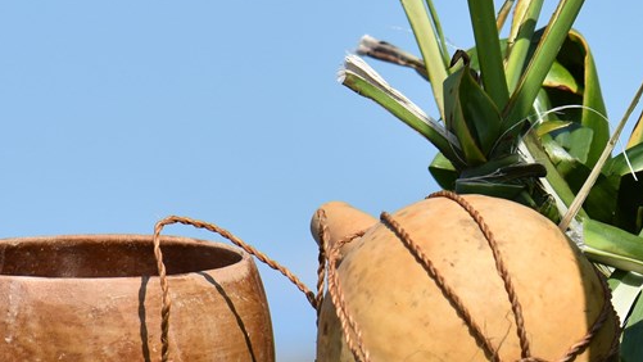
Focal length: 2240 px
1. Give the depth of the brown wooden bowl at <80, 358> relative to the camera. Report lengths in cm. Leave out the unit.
132.8
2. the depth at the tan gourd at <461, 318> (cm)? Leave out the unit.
130.7
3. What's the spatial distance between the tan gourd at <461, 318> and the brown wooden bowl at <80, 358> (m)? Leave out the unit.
0.230
